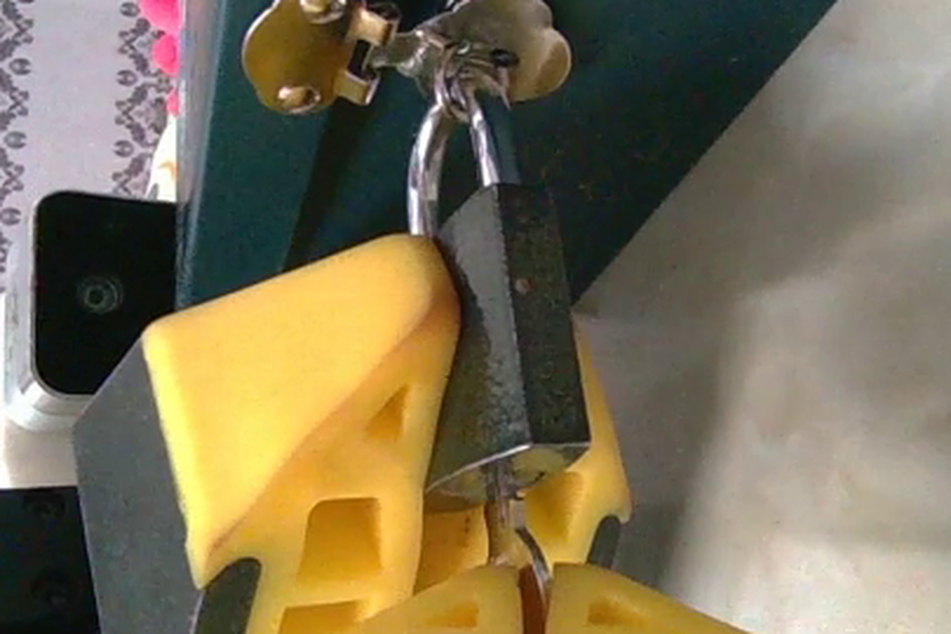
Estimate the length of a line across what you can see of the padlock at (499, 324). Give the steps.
Real size ≈ 4.8 cm
Opposite edges: (483, 73), (510, 493)
Size in pixels = √((510 - 483)² + (493 - 73)²) = 421 px
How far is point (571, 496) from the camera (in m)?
0.12
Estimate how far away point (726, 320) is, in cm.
13.8
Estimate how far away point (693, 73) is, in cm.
12.8
